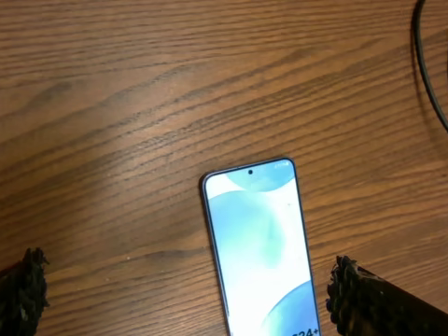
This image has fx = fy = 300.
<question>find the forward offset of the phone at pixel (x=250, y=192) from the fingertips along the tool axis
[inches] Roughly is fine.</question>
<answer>around 5in</answer>
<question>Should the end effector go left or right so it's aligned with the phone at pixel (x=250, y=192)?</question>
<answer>right</answer>
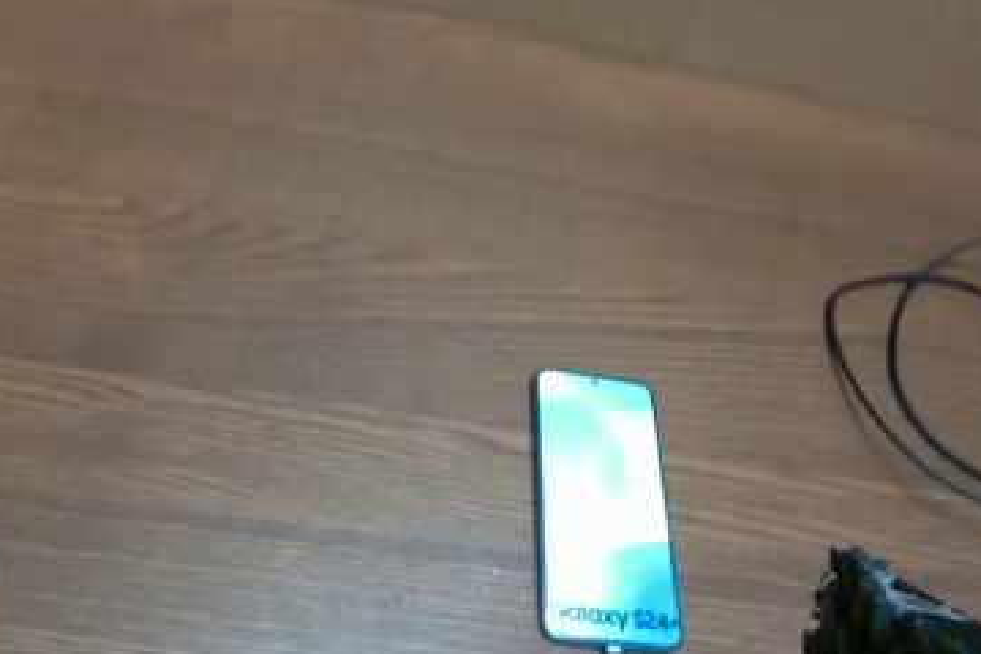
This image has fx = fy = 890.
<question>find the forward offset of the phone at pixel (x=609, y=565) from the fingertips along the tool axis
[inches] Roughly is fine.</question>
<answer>around 11in</answer>
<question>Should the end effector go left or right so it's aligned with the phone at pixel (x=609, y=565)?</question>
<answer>right</answer>
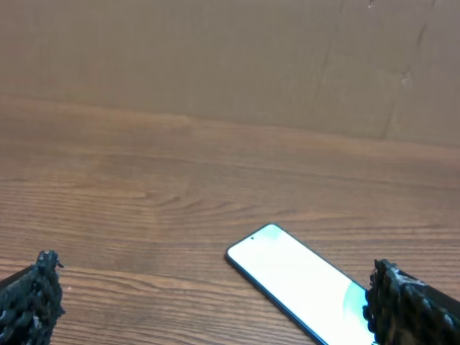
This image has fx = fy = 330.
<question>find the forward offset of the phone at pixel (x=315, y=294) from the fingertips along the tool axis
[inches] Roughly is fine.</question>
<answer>around 5in</answer>
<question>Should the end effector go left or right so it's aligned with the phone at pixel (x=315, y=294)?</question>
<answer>right</answer>
